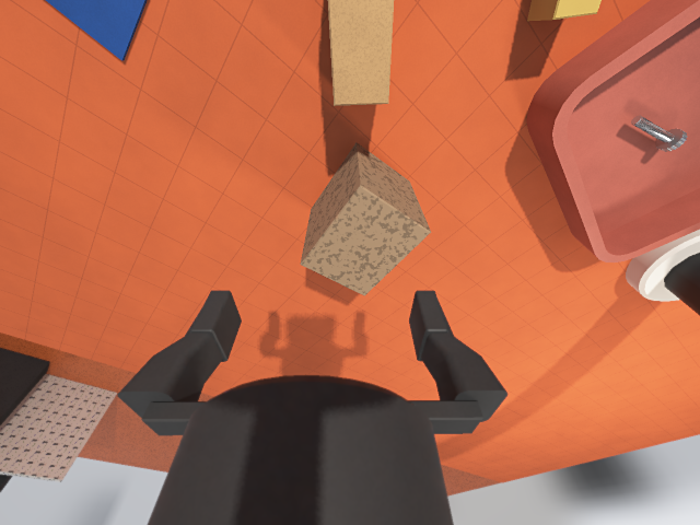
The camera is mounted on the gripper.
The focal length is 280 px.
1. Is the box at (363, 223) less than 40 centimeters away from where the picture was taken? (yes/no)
Yes
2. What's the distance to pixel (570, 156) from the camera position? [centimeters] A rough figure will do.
~18 centimeters
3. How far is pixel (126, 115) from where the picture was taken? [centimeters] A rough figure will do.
~19 centimeters
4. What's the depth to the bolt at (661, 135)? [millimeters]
~191 millimeters
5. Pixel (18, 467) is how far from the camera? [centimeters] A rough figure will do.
~157 centimeters
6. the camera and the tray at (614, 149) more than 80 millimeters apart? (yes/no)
Yes
